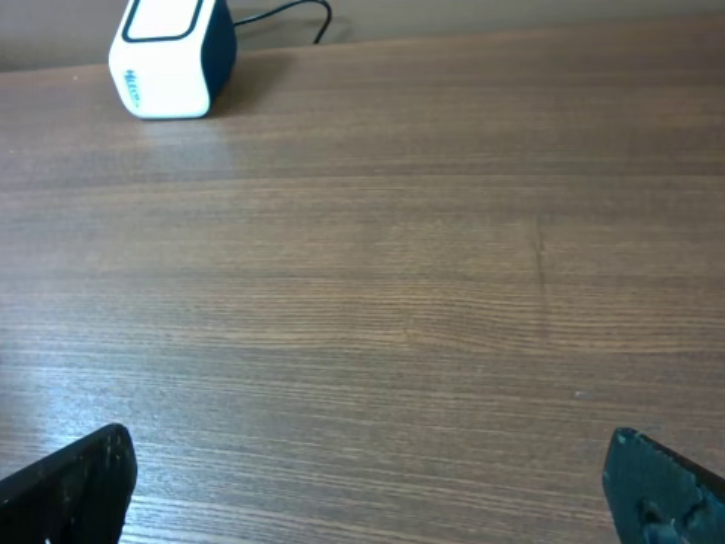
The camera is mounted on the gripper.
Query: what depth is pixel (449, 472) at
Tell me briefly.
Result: It's 8.5 inches away.
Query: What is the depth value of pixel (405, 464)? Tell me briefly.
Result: 8.7 inches, roughly.
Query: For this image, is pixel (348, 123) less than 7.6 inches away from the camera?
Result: nope
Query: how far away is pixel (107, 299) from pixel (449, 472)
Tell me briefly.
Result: The distance is about 9.3 inches.
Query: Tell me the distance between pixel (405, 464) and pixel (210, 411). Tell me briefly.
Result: My estimate is 4.1 inches.
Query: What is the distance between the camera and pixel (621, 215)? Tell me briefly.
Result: 12.0 inches from the camera.
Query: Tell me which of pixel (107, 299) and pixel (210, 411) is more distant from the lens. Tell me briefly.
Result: I think pixel (107, 299).
